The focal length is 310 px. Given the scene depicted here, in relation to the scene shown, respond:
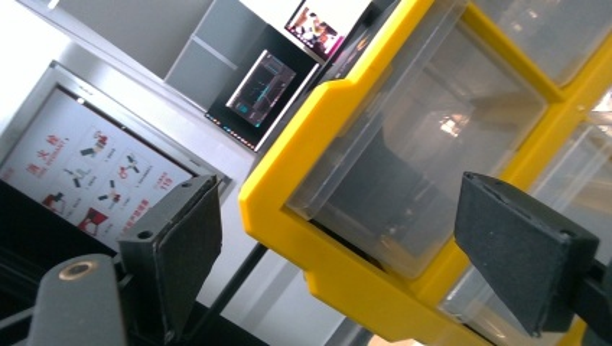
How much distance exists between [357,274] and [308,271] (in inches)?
0.88

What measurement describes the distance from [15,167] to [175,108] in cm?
59.1

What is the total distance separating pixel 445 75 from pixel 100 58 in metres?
1.34

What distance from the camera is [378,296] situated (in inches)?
5.64

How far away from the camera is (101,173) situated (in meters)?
1.16

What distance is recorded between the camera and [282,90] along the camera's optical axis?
1690 mm

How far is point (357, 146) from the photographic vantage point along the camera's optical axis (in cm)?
13.3

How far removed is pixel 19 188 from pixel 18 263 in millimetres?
270

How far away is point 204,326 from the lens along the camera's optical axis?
1.14m

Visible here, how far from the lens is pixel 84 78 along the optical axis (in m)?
1.13

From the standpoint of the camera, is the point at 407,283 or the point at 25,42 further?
the point at 25,42

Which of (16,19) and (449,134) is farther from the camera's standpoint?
(16,19)

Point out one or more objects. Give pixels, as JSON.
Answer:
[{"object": "clear drawer", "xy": [420, 144]}]

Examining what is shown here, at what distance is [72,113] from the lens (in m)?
1.13

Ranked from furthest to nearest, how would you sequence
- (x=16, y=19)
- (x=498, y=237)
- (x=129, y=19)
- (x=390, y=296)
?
(x=129, y=19), (x=16, y=19), (x=390, y=296), (x=498, y=237)

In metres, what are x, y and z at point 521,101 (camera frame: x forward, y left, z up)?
(0.152, -0.105, 0.035)

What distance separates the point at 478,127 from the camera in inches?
5.98

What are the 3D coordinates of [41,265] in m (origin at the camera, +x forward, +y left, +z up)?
(1.088, 0.929, -0.325)
